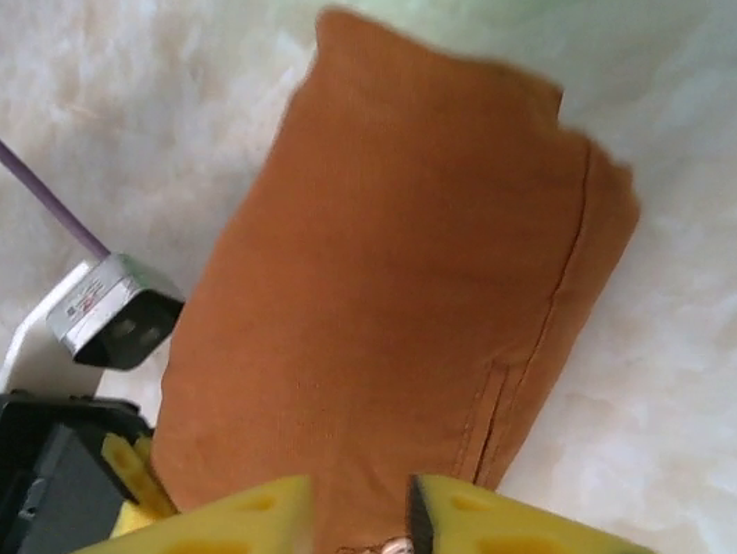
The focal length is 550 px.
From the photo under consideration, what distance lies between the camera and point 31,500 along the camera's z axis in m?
0.192

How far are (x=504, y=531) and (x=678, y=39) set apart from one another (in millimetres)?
211

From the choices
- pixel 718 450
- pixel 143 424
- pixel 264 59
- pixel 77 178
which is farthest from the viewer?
pixel 77 178

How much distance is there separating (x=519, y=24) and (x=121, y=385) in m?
0.334

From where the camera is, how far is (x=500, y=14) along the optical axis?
9.80 inches

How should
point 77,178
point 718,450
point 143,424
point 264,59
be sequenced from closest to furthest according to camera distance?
point 718,450 < point 143,424 < point 264,59 < point 77,178

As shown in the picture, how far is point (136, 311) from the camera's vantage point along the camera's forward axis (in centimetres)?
21.3

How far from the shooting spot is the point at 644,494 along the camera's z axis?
0.200 m

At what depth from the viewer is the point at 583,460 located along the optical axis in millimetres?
213

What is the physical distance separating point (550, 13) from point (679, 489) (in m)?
0.197

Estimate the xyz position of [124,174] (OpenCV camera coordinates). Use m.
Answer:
(-0.179, -0.075, 0.398)

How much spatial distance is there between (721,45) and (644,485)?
6.45 inches

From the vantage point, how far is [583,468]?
0.213 metres

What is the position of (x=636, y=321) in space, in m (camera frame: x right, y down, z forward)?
(0.102, 0.017, 0.208)

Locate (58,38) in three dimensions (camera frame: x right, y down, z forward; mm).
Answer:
(-266, -205, 467)

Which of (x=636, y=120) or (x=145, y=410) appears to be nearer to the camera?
(x=636, y=120)

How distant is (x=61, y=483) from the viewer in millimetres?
190

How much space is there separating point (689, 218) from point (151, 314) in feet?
0.691

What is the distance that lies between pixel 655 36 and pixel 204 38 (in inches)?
10.69

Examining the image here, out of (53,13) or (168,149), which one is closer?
(168,149)

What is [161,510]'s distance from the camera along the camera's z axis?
0.624ft

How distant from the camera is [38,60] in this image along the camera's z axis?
1.588 ft

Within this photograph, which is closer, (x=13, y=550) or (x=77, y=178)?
(x=13, y=550)
